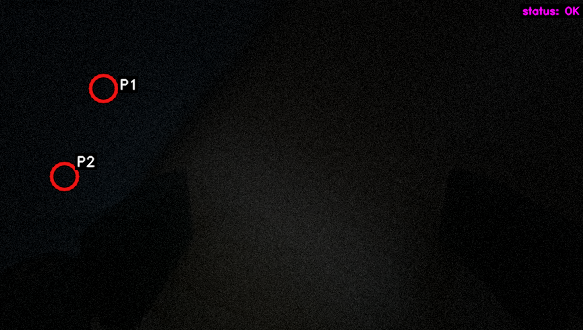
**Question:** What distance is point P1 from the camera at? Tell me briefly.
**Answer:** In this image, the depth of point P1 is roughly 11.6 cm.

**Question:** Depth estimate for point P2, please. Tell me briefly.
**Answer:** The z-distance from the camera to point P2 is 9.7 cm.

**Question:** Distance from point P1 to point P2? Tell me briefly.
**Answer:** Straight-line distance, point P2 to point P1: 3.9 cm.

